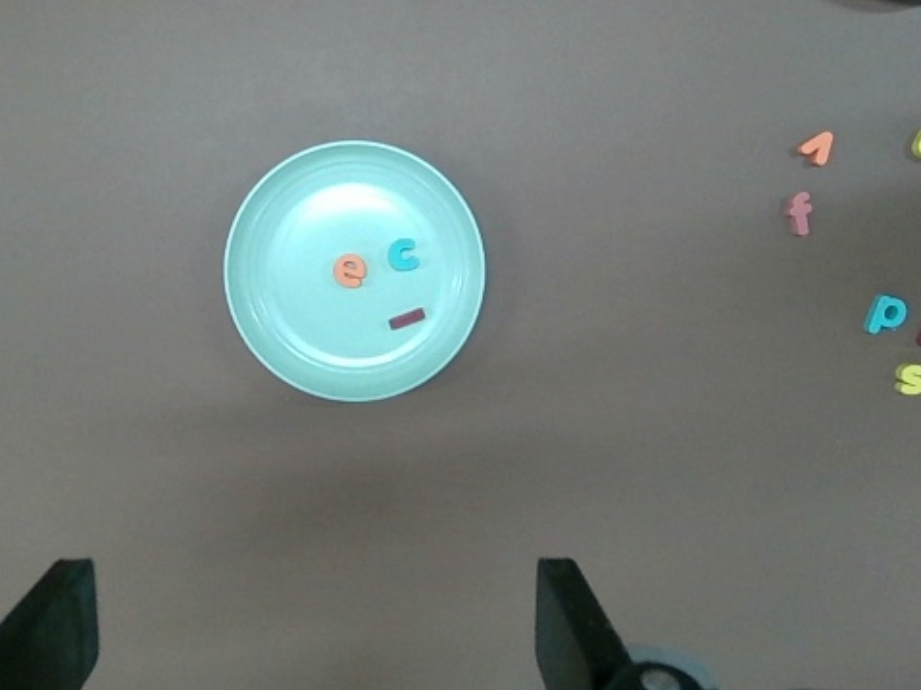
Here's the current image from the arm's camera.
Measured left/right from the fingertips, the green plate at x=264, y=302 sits 6.9 cm to the left.
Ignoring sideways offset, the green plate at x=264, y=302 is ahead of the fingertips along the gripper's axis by 41.6 cm.
